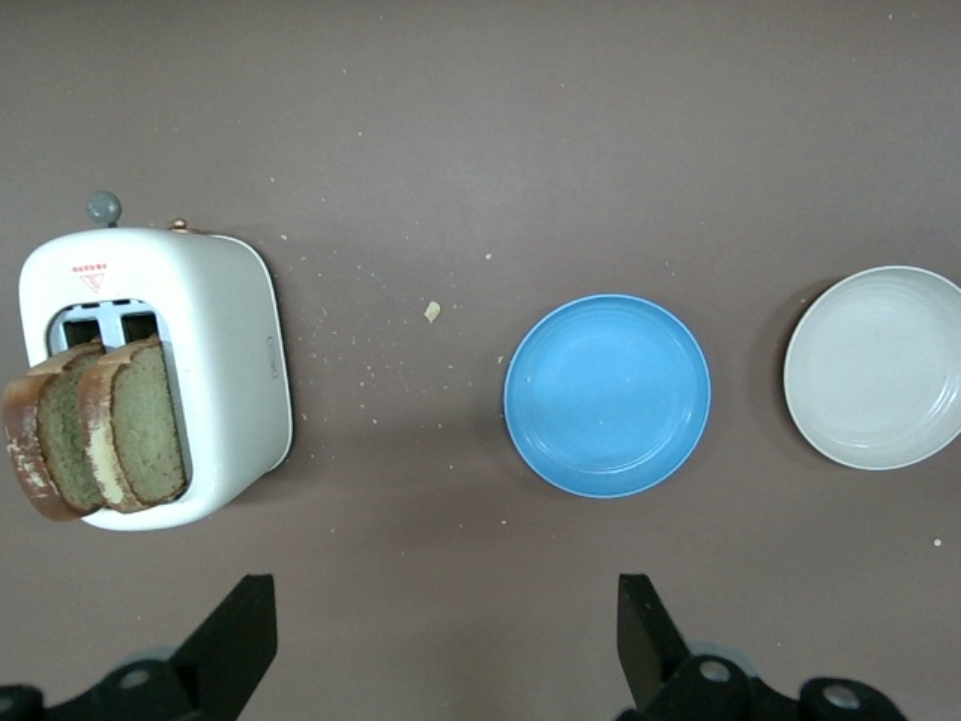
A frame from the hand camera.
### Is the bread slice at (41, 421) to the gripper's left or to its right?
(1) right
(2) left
2

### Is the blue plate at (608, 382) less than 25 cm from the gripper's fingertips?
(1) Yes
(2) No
2

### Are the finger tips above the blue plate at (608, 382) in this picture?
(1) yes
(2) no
2

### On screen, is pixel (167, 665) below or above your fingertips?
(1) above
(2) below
2

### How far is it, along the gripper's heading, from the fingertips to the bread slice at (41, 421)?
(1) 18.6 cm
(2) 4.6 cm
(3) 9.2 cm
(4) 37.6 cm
1

